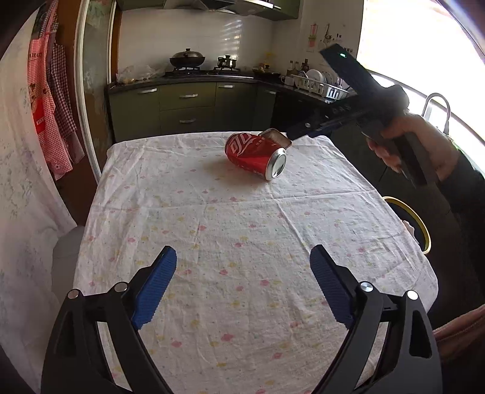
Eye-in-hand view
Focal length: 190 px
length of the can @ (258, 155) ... 12.0 cm
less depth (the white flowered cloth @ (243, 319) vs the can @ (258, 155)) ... The white flowered cloth
